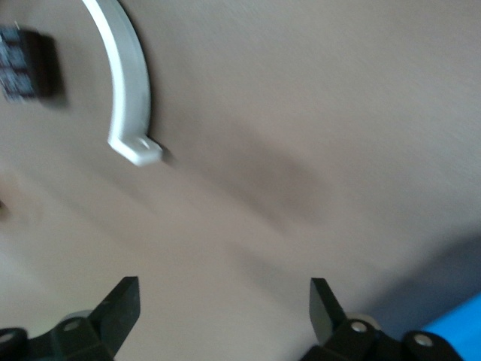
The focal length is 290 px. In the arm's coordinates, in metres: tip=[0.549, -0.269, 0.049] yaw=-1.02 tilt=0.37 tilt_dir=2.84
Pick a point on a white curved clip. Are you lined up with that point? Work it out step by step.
White curved clip: at (123, 83)
Where the gripper would land: (249, 245)
Gap right in the image ~ -0.070 m
Gap up in the image ~ 0.113 m
Image right, in the arm's axes = (cos(yaw), sin(yaw)) = (cos(-1.02), sin(-1.02)) = (0.523, -0.852)
Image up, in the arm's axes = (-sin(yaw), cos(yaw)) = (0.852, 0.523)
Move = gap right * image right + gap up * image up = -0.070 * (0.523, -0.852) + 0.113 * (0.852, 0.523) = (0.060, 0.119) m
New position = tip + move = (0.549, -0.269) + (0.060, 0.119) = (0.609, -0.150) m
Distance to move = sqrt(0.060**2 + 0.119**2) = 0.133 m
Lined up (within 0.02 m)? 0.133 >= 0.02, so no
